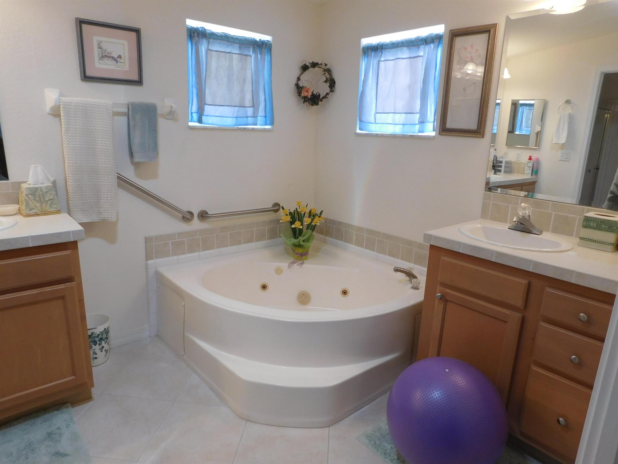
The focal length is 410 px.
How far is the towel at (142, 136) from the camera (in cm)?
239.5
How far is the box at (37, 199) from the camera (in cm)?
210.9
